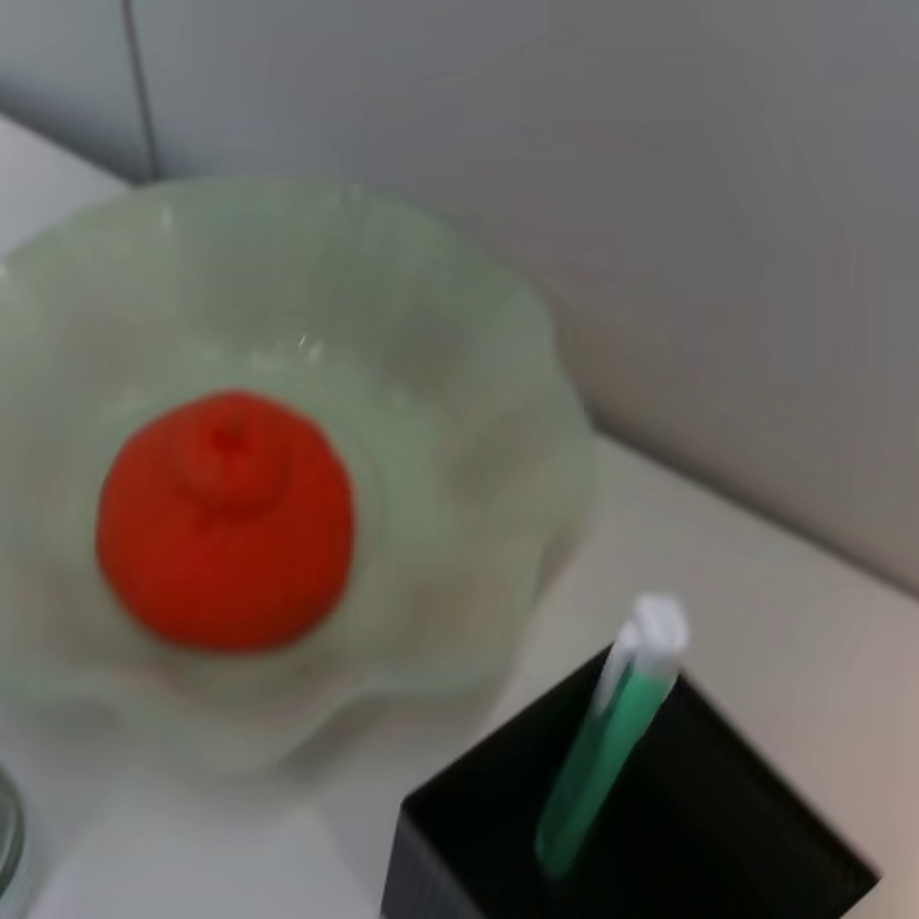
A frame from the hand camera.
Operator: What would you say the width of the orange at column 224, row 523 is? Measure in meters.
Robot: 0.079m
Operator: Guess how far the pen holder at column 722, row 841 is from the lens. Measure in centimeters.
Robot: 27.8cm
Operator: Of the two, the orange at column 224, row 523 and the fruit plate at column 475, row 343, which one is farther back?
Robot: The fruit plate
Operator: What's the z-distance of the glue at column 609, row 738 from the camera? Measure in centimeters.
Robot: 26.7cm
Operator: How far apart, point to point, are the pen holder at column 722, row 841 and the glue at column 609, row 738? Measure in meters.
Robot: 0.042m
